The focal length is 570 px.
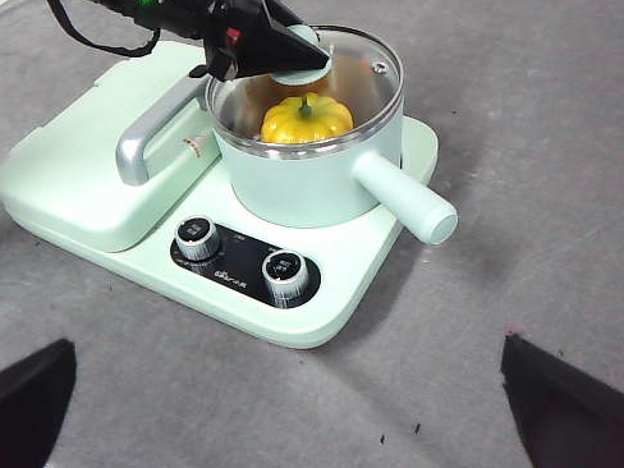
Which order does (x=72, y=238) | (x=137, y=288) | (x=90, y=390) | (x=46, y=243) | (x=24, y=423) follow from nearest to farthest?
(x=24, y=423), (x=90, y=390), (x=72, y=238), (x=137, y=288), (x=46, y=243)

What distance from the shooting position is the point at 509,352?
0.124 meters

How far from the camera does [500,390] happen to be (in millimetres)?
427

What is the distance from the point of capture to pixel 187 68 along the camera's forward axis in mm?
590

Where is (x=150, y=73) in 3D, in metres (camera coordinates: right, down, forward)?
(-0.169, -0.168, 0.595)

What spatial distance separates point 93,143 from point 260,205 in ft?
0.584

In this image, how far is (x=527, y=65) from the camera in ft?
2.207

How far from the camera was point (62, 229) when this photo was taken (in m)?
0.488

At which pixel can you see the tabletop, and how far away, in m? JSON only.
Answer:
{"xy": [585, 169], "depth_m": 0.559}

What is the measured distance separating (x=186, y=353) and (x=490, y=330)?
9.61 inches

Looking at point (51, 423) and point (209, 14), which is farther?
point (209, 14)

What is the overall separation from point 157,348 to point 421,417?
21.8cm

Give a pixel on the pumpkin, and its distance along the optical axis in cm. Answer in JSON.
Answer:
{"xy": [306, 119], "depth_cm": 48.8}

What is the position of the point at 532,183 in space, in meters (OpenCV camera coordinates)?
(0.208, -0.048, 0.555)

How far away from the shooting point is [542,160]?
573mm

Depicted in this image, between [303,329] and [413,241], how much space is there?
0.523 feet

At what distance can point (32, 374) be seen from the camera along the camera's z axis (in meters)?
0.103

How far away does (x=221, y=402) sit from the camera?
1.452 ft

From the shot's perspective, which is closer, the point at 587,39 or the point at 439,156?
the point at 439,156
